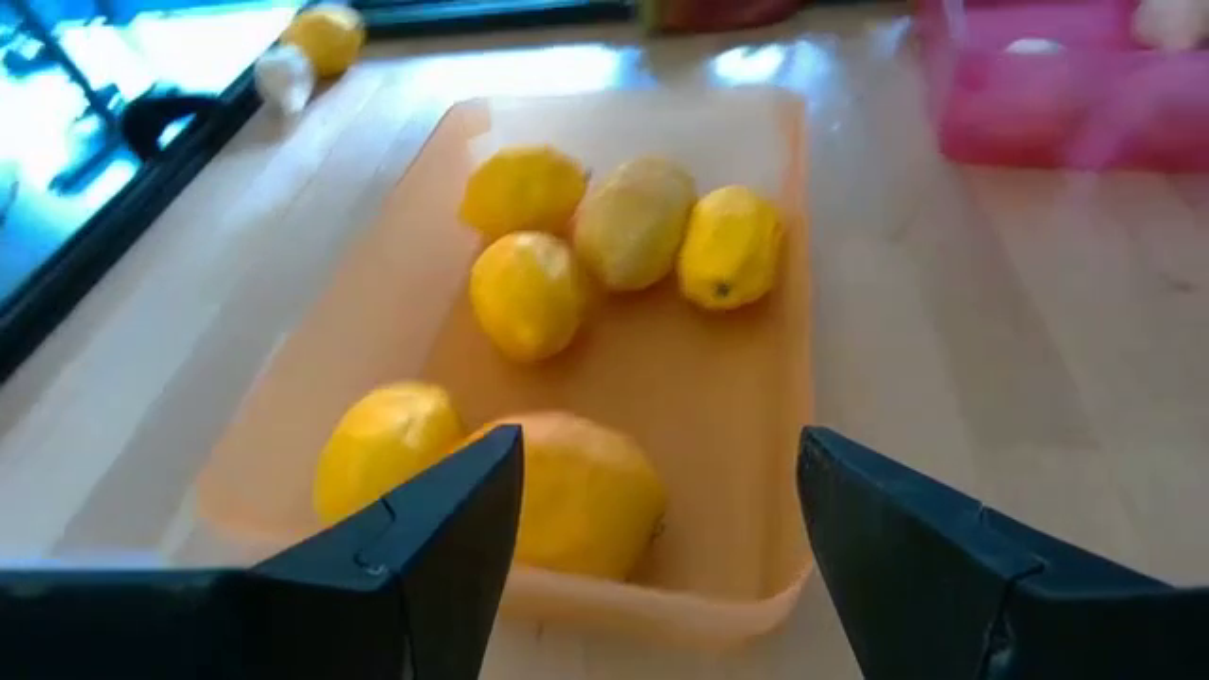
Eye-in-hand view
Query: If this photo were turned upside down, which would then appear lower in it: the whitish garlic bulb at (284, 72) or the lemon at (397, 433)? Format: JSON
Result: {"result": "the whitish garlic bulb"}
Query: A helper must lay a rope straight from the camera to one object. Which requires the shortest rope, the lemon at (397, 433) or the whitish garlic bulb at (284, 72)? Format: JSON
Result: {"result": "the lemon"}
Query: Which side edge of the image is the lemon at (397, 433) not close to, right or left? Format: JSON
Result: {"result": "right"}
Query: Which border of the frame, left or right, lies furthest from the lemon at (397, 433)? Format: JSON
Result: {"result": "right"}
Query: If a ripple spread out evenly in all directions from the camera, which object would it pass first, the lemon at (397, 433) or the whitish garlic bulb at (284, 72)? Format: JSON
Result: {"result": "the lemon"}
